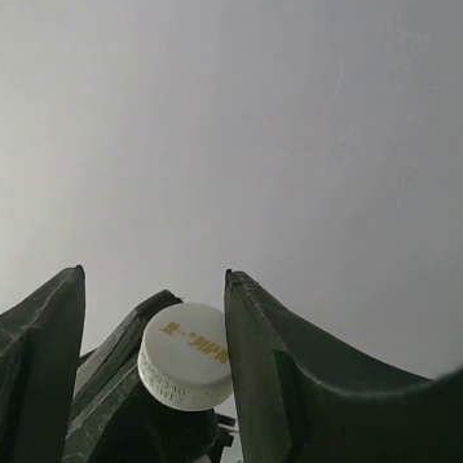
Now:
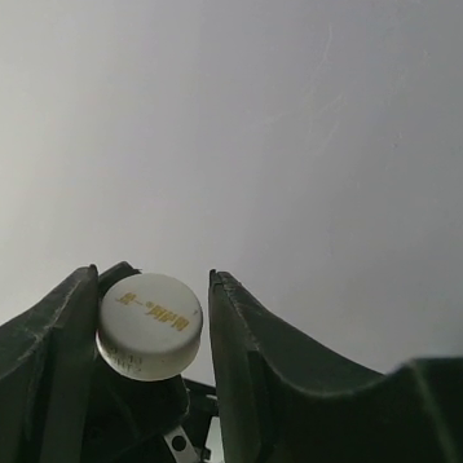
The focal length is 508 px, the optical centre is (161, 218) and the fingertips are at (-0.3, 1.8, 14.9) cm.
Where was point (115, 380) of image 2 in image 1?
[152, 408]
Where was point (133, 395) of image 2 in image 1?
[164, 422]
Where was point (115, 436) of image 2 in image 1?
out of view
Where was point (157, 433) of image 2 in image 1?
[183, 462]
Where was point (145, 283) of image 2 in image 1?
[187, 312]
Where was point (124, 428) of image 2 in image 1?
[153, 456]
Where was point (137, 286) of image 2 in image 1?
[180, 315]
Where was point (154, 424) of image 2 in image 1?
[181, 453]
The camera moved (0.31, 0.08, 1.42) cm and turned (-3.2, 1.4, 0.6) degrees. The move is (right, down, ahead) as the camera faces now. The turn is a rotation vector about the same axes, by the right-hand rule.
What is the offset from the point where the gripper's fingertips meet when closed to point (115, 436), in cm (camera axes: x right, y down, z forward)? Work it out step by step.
In image 1: out of view, so can't triangulate
Depth by eye ≈ 20.9 cm
Right of the camera = (x − centre x) × depth / focal length = (115 − 161) × 20.9 / 508 = -1.9 cm
Down from the camera = (y − centre y) × depth / focal length = (436 − 218) × 20.9 / 508 = 9.0 cm
Offset = (right, down, depth) − fingertips = (-1.9, 9.0, 20.9) − (-0.3, 1.8, 14.9) = (-1.6, 7.2, 6.0) cm
Would the fingertips close on that exact spot? no
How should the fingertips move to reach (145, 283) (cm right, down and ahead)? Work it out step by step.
In image 1: (187, 312)
Lens distortion: too large to triangulate
Depth by eye ≈ 15.3 cm
Right of the camera = (x − centre x) × depth / focal length = (145 − 161) × 15.3 / 508 = -0.5 cm
Down from the camera = (y − centre y) × depth / focal length = (283 − 218) × 15.3 / 508 = 2.0 cm
Offset = (right, down, depth) − fingertips = (-0.5, 2.0, 15.3) − (-0.3, 1.8, 14.9) = (-0.2, 0.2, 0.4) cm
Would the fingertips close on that exact spot? yes
